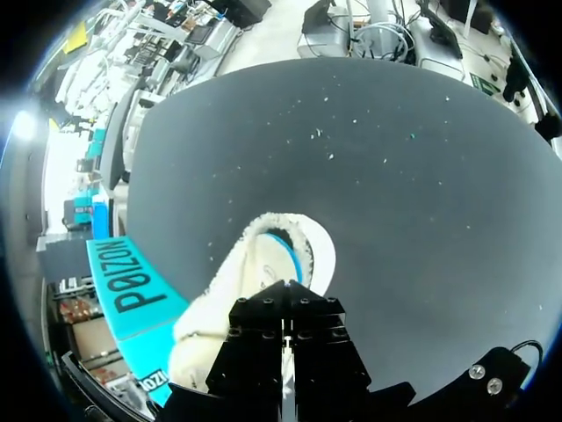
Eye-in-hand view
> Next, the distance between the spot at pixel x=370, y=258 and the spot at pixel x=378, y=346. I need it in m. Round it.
0.10
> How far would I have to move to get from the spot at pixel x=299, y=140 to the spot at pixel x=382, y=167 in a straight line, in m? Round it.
0.08
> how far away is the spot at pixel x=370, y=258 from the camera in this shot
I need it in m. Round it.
0.14
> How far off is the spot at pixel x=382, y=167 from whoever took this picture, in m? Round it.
0.13
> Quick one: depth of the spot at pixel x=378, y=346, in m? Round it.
0.13
